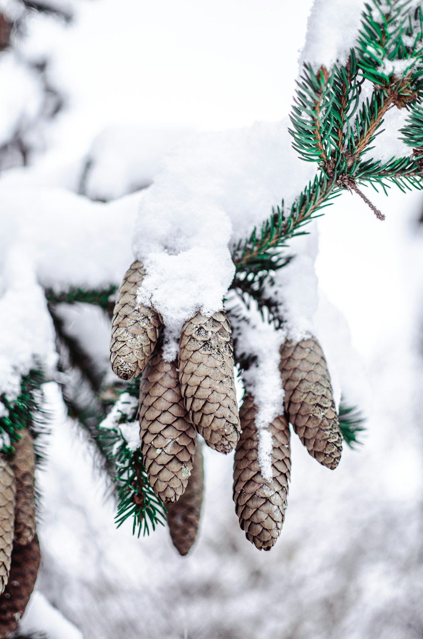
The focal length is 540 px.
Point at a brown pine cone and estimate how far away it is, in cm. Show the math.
Position in the image: (252, 483)
Edge pixels: (250, 395), (262, 549)
Span in the image = sqrt((262 - 250)^2 + (549 - 395)^2) = 154 px
Real span: about 10.0 cm
Depth = focal length * real span / span in the image = 540 * 10.0 / 154 = 35.1 cm
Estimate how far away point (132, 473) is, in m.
0.39
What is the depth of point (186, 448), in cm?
33.3
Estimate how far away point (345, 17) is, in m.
0.32
